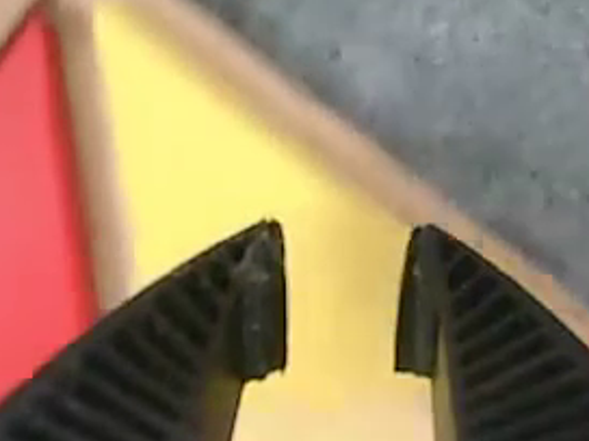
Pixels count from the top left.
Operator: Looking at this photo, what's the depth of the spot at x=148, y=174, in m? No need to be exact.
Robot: Somewhere near 0.15 metres.
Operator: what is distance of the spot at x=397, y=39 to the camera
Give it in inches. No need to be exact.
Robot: Close to 6 inches.
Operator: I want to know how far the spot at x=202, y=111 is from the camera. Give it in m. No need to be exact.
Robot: Looks like 0.15 metres.
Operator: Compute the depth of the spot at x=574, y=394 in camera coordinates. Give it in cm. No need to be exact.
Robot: It's 10 centimetres away.
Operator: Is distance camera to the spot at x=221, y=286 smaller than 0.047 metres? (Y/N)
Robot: N
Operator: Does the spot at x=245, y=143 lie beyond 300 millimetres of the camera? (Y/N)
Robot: N
